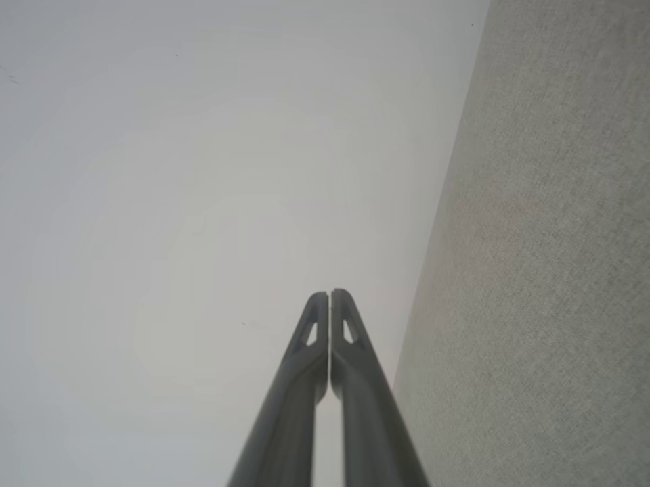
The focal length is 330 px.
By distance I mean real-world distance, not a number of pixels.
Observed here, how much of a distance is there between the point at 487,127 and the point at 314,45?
25.4 centimetres

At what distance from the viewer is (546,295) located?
0.193 m

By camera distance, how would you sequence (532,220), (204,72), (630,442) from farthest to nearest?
1. (204,72)
2. (532,220)
3. (630,442)

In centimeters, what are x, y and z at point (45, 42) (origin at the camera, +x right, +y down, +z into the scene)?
(-33.7, -24.3, 38.4)

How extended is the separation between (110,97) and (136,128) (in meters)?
0.046

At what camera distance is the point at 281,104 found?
17.09 inches

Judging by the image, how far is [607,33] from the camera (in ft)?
0.495

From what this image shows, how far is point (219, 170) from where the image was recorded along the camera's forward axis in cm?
46.0

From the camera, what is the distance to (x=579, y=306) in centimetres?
16.9

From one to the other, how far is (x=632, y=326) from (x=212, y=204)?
0.458 meters

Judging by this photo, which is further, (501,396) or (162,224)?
(162,224)

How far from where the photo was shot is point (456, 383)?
318 mm

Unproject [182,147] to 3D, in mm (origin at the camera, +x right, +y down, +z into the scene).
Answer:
(-190, -129, 443)

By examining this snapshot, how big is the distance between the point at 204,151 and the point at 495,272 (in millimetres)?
381

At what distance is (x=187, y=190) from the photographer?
0.466 m

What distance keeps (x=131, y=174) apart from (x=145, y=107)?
0.092 metres

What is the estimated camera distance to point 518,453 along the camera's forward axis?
8.62 inches

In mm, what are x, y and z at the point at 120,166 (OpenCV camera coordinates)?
(-278, -105, 449)

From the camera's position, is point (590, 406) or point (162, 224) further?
point (162, 224)

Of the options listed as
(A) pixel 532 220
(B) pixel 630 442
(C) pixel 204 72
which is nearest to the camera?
(B) pixel 630 442

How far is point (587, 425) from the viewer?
0.537 feet

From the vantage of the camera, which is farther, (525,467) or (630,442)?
(525,467)

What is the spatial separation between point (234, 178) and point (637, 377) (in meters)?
0.444
